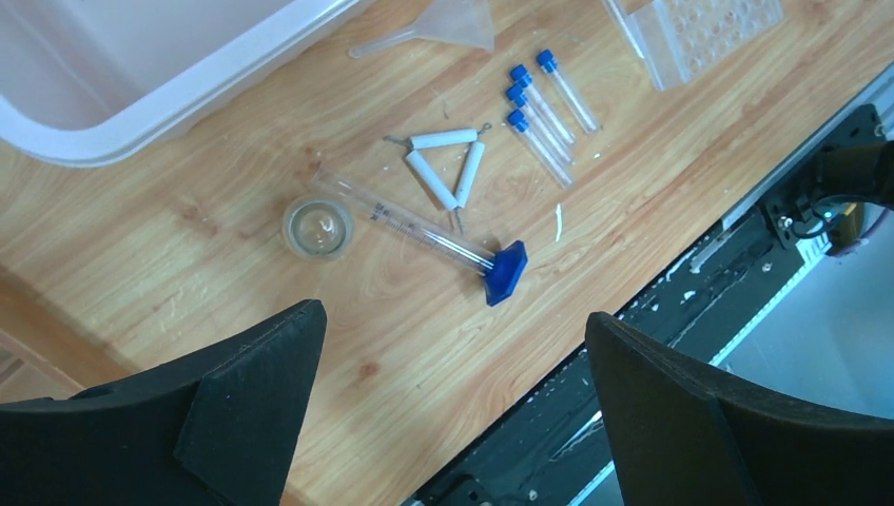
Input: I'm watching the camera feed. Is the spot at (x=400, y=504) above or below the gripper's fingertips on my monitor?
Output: Below.
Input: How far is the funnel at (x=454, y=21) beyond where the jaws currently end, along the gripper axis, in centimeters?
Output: Around 29 cm.
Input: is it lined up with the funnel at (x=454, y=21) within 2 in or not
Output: Yes.
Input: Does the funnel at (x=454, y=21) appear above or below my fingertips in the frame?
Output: Above.
